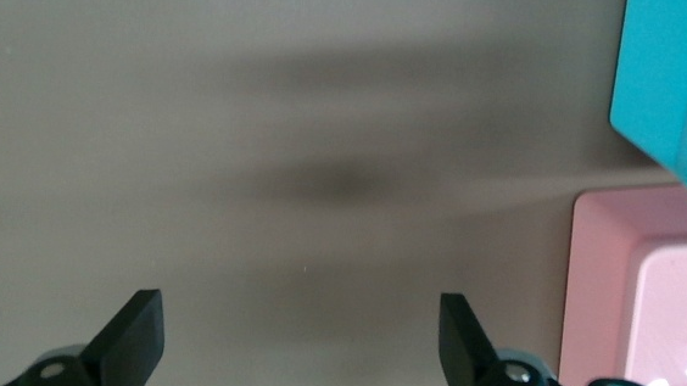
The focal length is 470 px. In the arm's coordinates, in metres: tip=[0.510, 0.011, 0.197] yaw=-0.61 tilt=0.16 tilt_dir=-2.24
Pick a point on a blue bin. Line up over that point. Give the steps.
Blue bin: at (668, 98)
Going straight down, the gripper lands at: (322, 140)
Gap right in the picture ≈ 0.209 m
Gap up in the picture ≈ 0.045 m
Picture right, in the arm's axes = (cos(yaw), sin(yaw)) = (cos(-0.61), sin(-0.61)) = (0.820, -0.573)
Picture up, in the arm's axes = (-sin(yaw), cos(yaw)) = (0.573, 0.820)
Move = gap right * picture right + gap up * picture up = 0.209 * (0.820, -0.573) + 0.045 * (0.573, 0.820) = (0.197, -0.083) m
Goal = tip + move = (0.510, 0.011) + (0.197, -0.083) = (0.707, -0.072) m
Length of the move = sqrt(0.197^2 + (-0.083)^2) = 0.214 m
Lined up before the move (within 0.02 m)? 0.214 >= 0.02, so no
